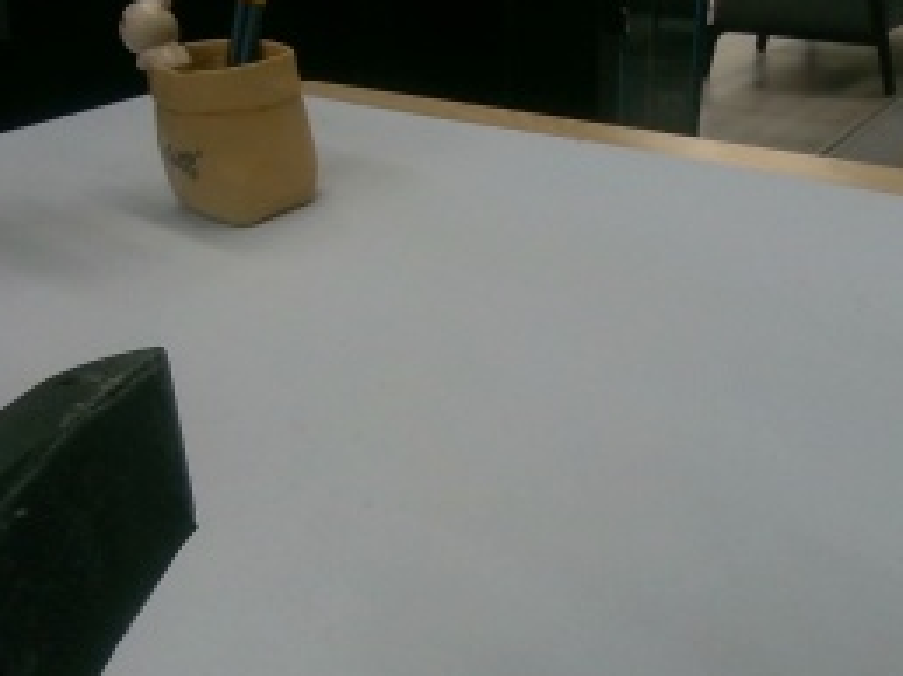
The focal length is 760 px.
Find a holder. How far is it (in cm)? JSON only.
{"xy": [236, 131], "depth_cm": 36.6}
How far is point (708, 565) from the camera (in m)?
0.191
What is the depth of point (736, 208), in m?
0.376
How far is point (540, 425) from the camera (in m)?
0.243
